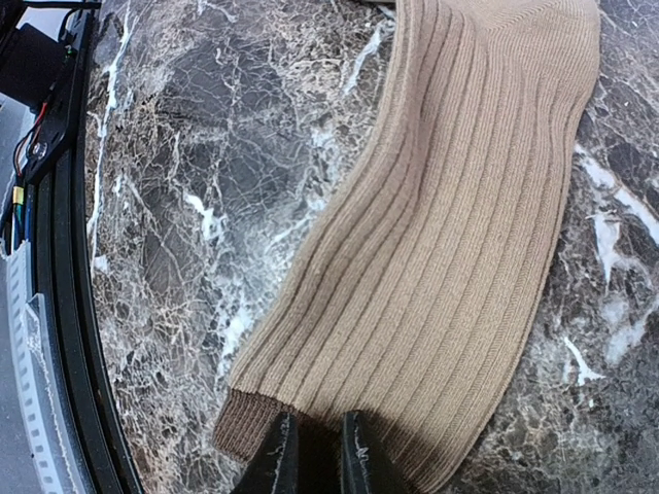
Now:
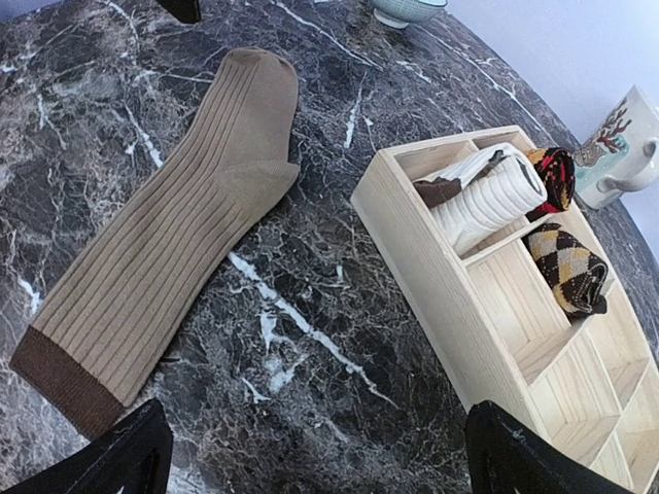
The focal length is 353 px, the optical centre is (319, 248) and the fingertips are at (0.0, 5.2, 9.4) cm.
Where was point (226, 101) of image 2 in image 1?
out of view
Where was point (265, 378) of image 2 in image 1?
[601, 337]
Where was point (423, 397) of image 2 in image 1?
out of view
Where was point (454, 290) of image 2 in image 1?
out of view
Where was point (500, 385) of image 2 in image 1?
out of view
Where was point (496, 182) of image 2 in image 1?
out of view
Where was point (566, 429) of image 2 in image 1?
out of view
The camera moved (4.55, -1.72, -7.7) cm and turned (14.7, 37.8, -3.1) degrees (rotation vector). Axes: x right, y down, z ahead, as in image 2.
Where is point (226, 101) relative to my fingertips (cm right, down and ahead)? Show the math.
Match in image 1: out of view, so can't triangulate
Estimated depth: about 25.1 cm
Right of the camera: about -7.3 cm
Down from the camera: about -11.4 cm
Offset = (right, down, depth) - fingertips = (-7.3, -11.4, 25.1) - (0.0, 5.2, 9.4) = (-7.3, -16.6, 15.7) cm
Is that point where the fingertips would close? no
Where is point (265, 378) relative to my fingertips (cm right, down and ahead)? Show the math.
Match in image 1: (601, 337)
Lens distortion: too large to triangulate
Estimated depth: about 17.4 cm
Right of the camera: about -2.8 cm
Down from the camera: about 6.8 cm
Offset = (right, down, depth) - fingertips = (-2.8, 6.8, 17.4) - (0.0, 5.2, 9.4) = (-2.8, 1.6, 8.0) cm
Is that point where the fingertips would close? no
